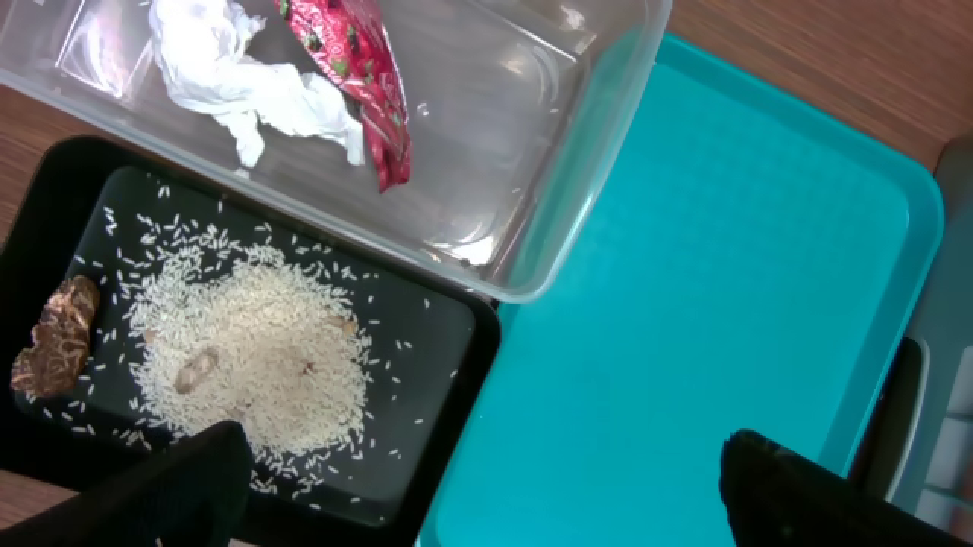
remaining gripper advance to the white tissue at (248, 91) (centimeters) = 22.2
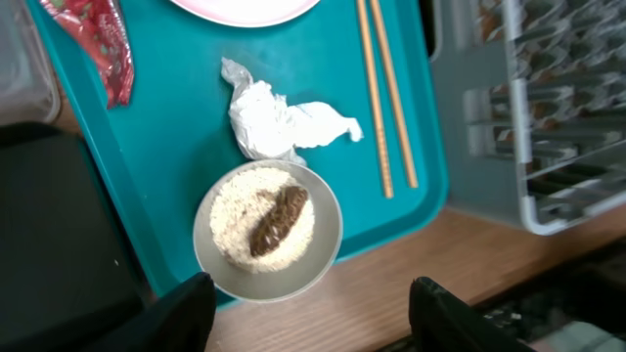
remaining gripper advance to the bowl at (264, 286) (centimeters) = 13.6
